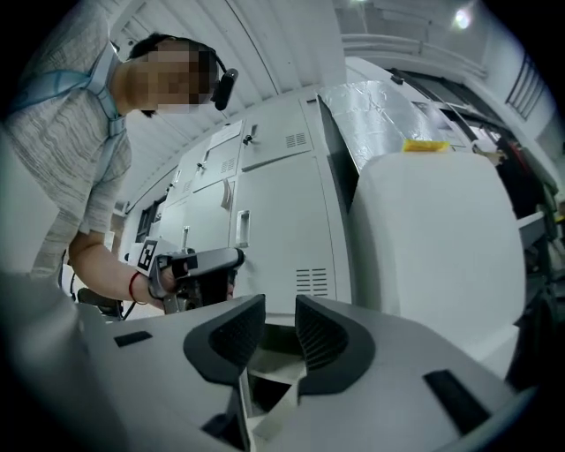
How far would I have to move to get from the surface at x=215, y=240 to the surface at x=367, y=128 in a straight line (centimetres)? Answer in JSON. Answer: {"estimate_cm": 66.2}
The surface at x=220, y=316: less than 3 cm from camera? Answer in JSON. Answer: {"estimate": false}
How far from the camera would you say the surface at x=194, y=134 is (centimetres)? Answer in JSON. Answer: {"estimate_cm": 142.1}
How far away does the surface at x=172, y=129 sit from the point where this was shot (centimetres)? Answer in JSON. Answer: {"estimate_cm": 124.1}
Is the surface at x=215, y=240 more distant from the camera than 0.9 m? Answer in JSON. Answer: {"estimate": false}
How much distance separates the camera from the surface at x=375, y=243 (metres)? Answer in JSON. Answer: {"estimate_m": 0.241}
